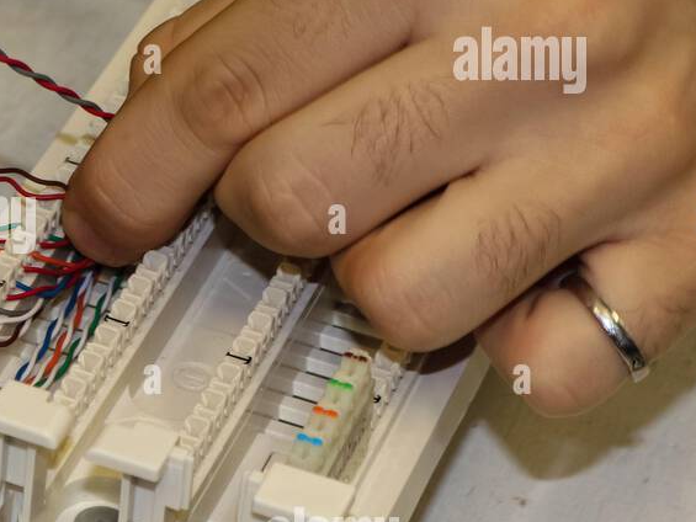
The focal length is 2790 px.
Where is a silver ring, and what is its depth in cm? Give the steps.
Position in the image: (609, 324)
Edge pixels: (570, 271), (646, 377)
Apparent span = sqrt((646 - 570)^2 + (377 - 271)^2) = 130 px
Physical span: about 2.4 cm
Depth = focal length * physical span / apparent span = 2790 * 2.4 / 130 = 51.5 cm
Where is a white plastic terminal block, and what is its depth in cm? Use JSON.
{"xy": [141, 413], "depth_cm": 51.3}
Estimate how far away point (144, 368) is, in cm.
52.0
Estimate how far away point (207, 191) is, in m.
0.521
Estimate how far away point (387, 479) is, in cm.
50.3
